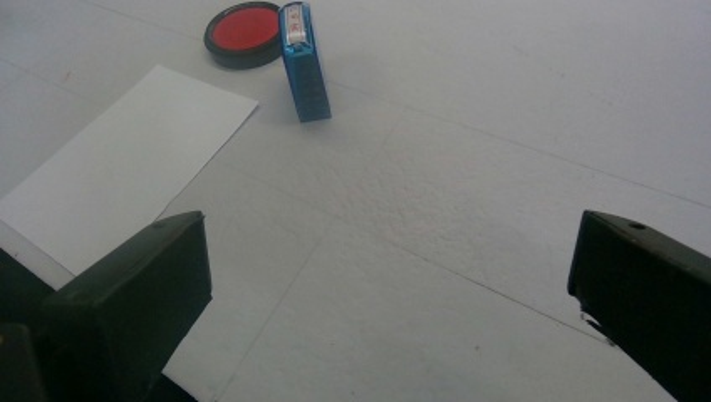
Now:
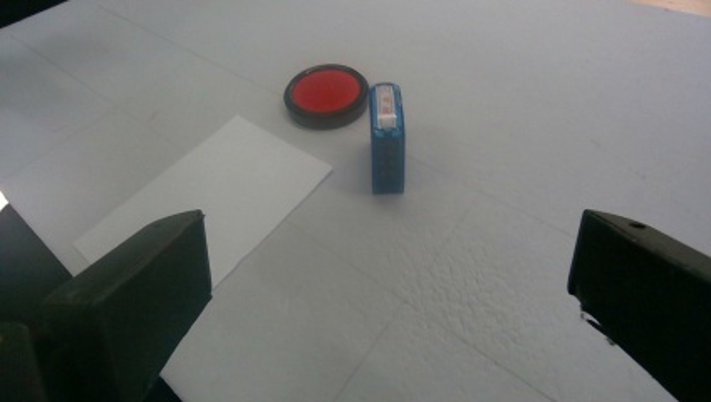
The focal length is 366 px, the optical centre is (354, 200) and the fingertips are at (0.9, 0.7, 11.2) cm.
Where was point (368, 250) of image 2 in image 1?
[298, 175]
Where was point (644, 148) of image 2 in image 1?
[564, 49]
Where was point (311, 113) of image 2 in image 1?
[232, 51]
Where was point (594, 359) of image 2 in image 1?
[517, 242]
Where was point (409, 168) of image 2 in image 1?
[335, 93]
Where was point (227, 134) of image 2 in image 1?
[148, 85]
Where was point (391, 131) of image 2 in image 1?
[301, 47]
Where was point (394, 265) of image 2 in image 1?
[325, 185]
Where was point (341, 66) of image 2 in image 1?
[259, 2]
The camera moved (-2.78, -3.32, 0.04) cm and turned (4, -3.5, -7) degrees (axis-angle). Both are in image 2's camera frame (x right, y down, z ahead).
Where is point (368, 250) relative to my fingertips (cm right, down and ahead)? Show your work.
In image 1: (298, 175)
Lens distortion: small
Corrected for the turn = (298, 175) rotated by (-4, 3.5, 7) degrees = (323, 195)
Parallax in y = 195 - 250 = -55 px
Pixels from centre = 195 - 200 = -5 px
Depth = (focal length * move down - pixels from centre * move ahead) / parallax = (366 * (-3.32) - (-5) * 0.04) / (-55) = (-1215.12 - (-0.2)) / (-55) = -1214.92 / (-55) = 22.1 cm
Right of the camera = (x - centre x) * depth / focal length = (368 - 354) * 22.1 / 366 = 0.8 cm
Down from the camera = (y - centre y) * depth / focal length = (250 - 200) * 22.1 / 366 = 3.0 cm
Offset = (right, down, depth) - fingertips = (0.8, 3.0, 22.1) - (0.9, 0.7, 11.2) = (-0.1, 2.3, 10.9) cm
Would closing now pinch that exact spot? no
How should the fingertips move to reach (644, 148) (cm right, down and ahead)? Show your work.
In image 1: (564, 49)
Lens distortion: small
Corrected for the turn = (564, 49) rotated by (-4, 3.5, 7) degrees = (605, 101)
Parallax in y = 101 - 148 = -47 px
Pixels from centre = 101 - 200 = -99 px
Depth = (focal length * move down - pixels from centre * move ahead) / parallax = (366 * (-3.32) - (-99) * 0.04) / (-47) = (-1215.12 - (-3.96)) / (-47) = -1211.16 / (-47) = 25.8 cm
Right of the camera ≈ 20.7 cm
Down from the camera ≈ -3.8 cm
Offset = (right, down, depth) - fingertips = (20.7, -3.8, 25.8) - (0.9, 0.7, 11.2) = (19.8, -4.5, 14.6) cm
Would closing now pinch that exact spot? no
